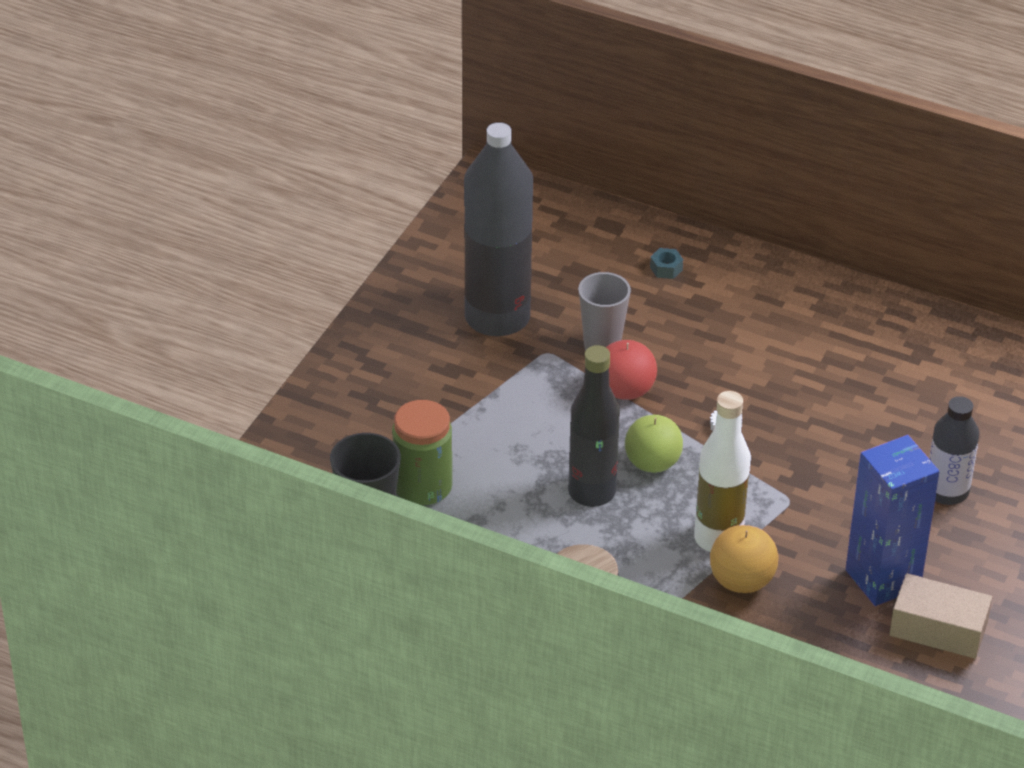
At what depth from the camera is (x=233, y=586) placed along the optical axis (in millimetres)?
2981

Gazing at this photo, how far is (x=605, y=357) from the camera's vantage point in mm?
3416

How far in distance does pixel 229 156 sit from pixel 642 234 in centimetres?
178.4

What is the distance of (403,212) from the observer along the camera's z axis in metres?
5.43

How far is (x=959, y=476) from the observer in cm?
353.3

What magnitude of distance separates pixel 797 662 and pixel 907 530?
74.5cm

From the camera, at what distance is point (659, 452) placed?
355.7 cm

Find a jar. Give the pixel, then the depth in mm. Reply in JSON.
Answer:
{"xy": [423, 452], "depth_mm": 3485}

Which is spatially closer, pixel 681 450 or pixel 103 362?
pixel 681 450

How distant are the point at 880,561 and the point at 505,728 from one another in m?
0.66

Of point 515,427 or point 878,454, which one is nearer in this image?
point 878,454

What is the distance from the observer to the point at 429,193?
215.52 inches

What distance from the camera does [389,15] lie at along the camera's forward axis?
231.85 inches

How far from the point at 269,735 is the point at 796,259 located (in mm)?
1156

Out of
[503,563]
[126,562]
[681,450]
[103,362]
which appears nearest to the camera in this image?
[503,563]

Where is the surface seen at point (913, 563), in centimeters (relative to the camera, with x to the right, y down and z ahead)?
(48.0, 21.4, 342.1)

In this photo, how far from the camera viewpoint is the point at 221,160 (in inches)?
218.14

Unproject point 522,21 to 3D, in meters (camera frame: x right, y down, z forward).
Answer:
(0.014, -0.490, 3.875)
